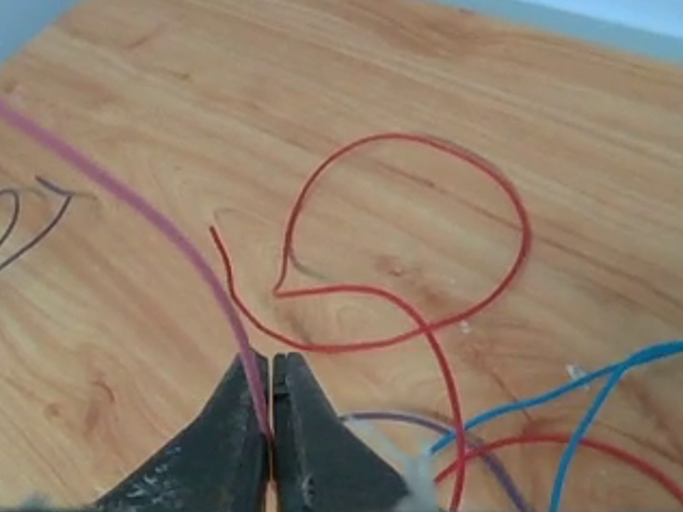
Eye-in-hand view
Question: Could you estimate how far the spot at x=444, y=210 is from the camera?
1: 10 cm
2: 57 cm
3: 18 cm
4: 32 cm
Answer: 4

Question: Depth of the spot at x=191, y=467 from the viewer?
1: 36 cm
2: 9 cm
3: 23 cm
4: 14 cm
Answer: 2

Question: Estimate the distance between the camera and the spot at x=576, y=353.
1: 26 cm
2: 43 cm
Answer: 1

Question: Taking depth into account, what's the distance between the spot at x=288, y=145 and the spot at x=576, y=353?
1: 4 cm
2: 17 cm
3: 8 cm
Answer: 2

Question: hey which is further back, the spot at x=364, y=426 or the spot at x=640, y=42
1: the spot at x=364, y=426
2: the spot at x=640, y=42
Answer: 2

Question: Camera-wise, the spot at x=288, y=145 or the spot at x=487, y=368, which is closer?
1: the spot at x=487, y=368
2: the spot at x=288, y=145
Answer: 1

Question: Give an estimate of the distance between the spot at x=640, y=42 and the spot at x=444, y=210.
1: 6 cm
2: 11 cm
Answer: 2

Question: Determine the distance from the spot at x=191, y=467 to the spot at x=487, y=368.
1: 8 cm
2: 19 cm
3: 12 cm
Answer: 2

